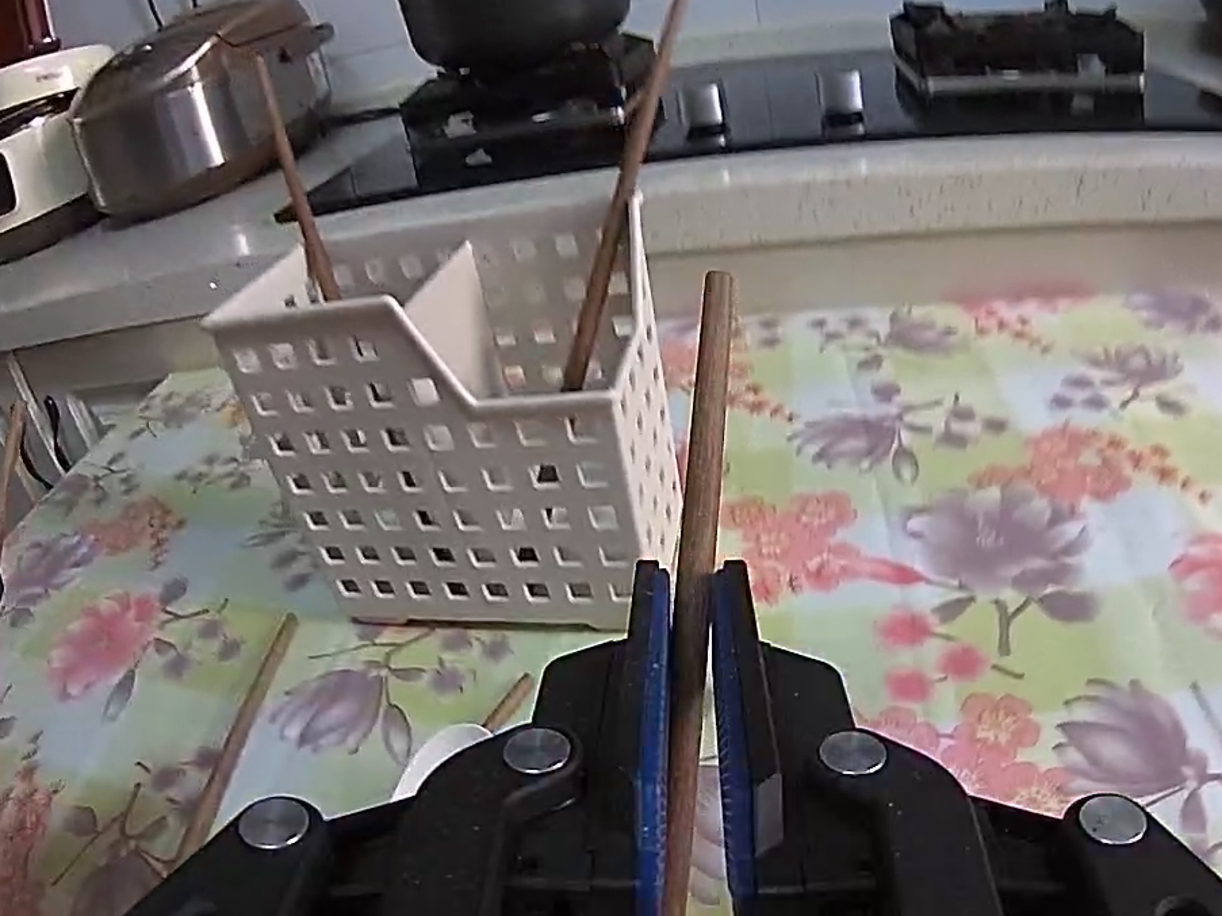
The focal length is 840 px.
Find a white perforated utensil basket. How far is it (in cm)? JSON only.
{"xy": [431, 452], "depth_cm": 27.8}
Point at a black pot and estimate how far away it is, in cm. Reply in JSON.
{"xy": [498, 0], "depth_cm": 65.9}
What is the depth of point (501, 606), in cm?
31.4
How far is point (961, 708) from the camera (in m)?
0.257
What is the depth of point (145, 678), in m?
0.310
